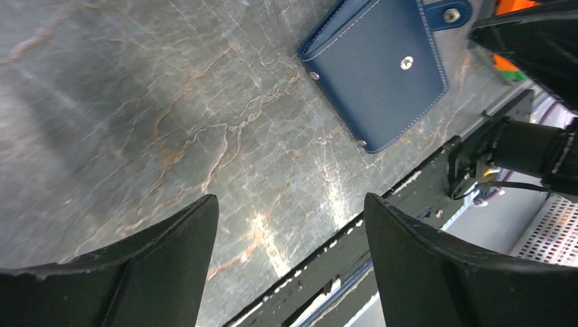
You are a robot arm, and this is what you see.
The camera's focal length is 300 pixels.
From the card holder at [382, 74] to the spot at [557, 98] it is 102 mm.
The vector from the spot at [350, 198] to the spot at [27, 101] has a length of 218 mm.
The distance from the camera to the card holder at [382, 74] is 193 mm.
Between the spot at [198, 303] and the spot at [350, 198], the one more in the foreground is the spot at [198, 303].
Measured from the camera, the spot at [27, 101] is 118 mm away.
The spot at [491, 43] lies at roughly 182 mm from the camera.
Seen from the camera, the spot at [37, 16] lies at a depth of 112 mm.
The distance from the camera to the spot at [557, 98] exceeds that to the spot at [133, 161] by 24 mm.
